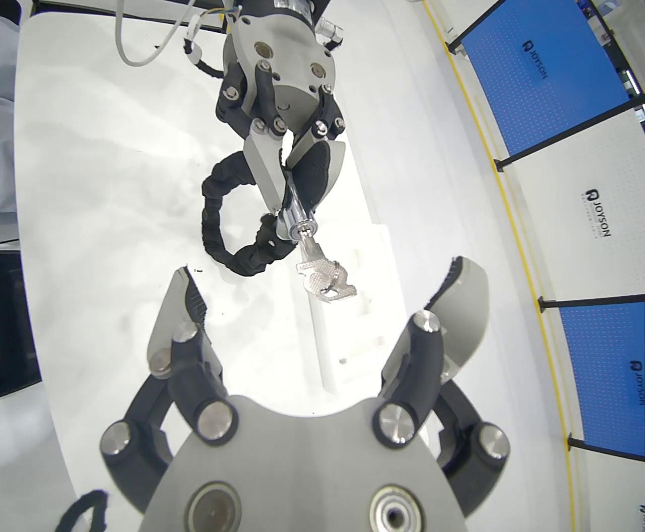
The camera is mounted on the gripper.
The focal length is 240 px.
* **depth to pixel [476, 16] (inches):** 91
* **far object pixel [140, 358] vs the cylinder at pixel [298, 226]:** pixel [140, 358]
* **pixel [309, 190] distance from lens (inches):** 6
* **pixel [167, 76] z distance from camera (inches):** 16
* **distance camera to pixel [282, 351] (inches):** 17
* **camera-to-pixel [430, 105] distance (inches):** 80
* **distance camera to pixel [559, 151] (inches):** 80
